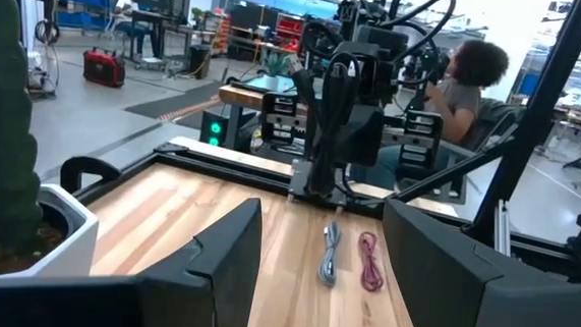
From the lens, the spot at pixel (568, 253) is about 0.68 metres away.
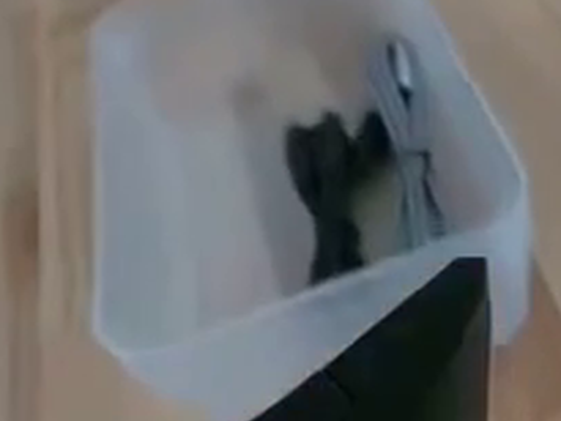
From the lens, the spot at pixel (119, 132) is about 0.36 metres away.
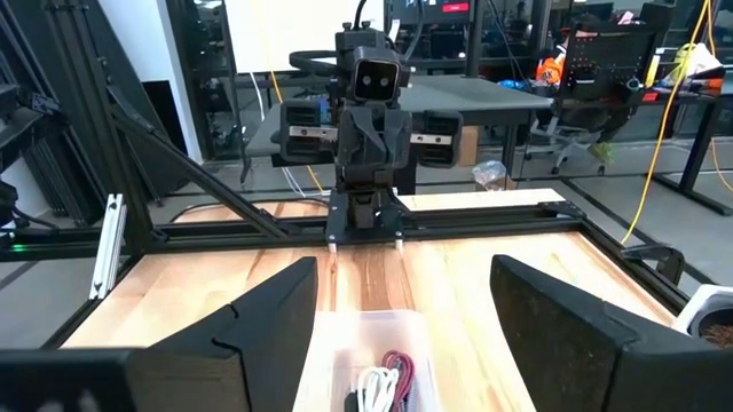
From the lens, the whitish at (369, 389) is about 0.30 metres away.
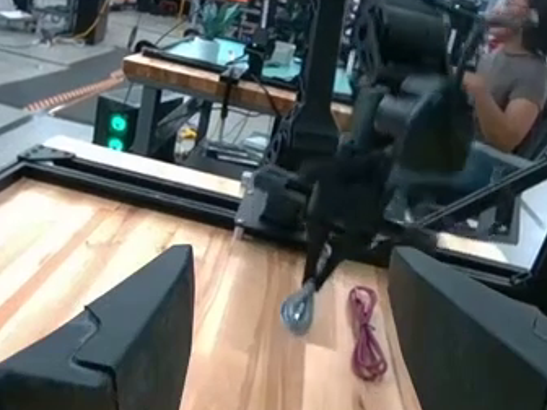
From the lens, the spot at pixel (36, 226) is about 0.61 metres away.
